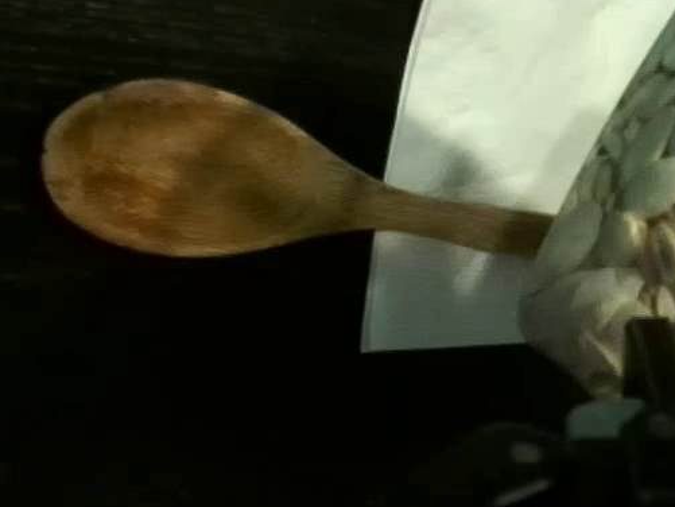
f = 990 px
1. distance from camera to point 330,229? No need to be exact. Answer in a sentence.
Measured from the camera, point 330,229 is 0.31 meters away.
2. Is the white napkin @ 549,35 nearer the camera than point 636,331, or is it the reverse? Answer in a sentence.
Checking the white napkin @ 549,35 against point 636,331, the one with less depth is point 636,331.
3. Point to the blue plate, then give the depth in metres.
This photo doesn't show any blue plate.
